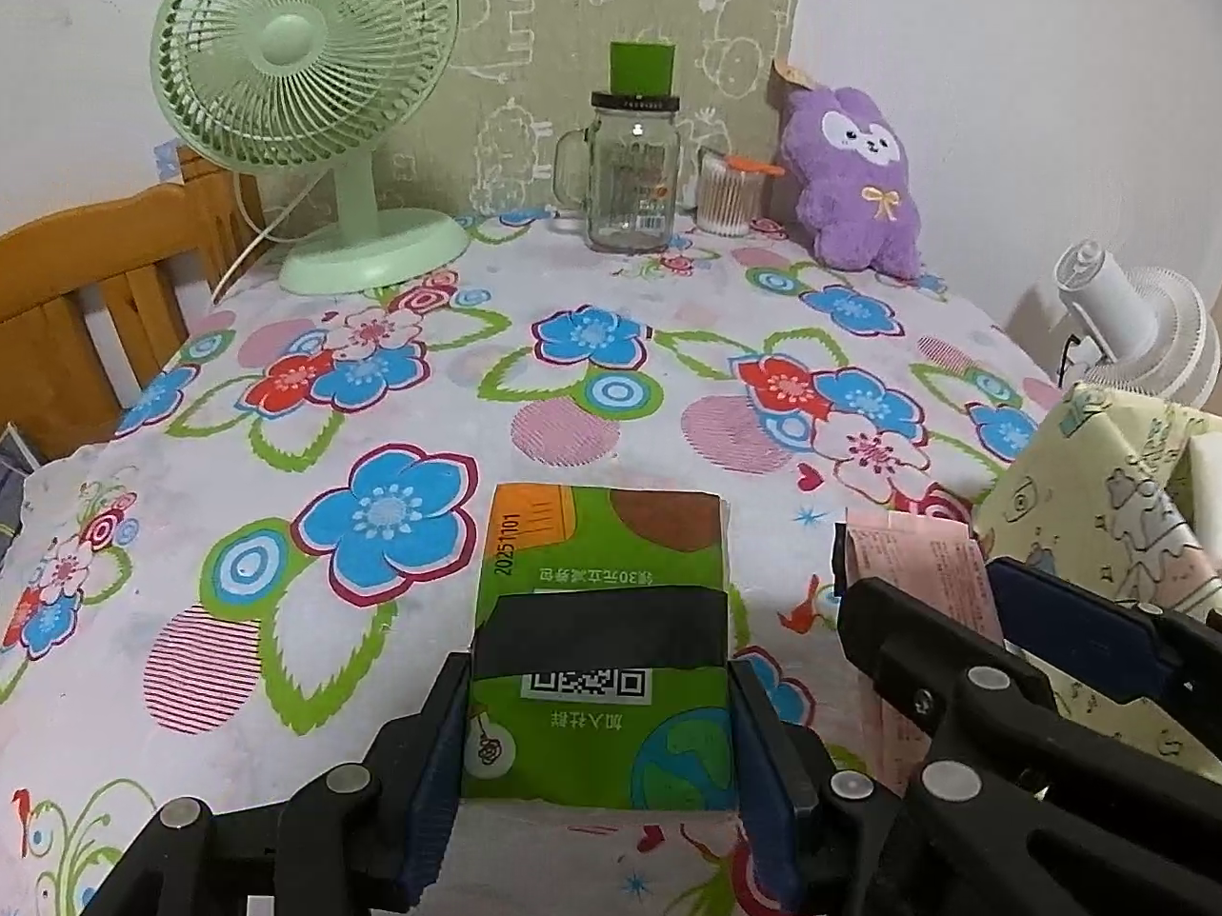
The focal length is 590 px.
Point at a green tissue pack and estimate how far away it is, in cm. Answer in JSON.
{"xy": [596, 700], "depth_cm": 10.1}
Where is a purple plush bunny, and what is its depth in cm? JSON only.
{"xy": [845, 154], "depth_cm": 43.3}
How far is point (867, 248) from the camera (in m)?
0.455
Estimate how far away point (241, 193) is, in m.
0.443
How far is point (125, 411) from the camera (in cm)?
60.7
